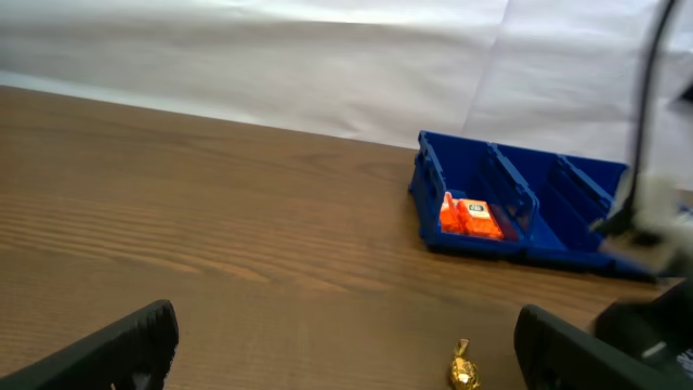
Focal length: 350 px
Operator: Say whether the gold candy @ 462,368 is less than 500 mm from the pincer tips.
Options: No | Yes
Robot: Yes
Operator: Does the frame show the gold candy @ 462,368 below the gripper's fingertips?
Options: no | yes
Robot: yes
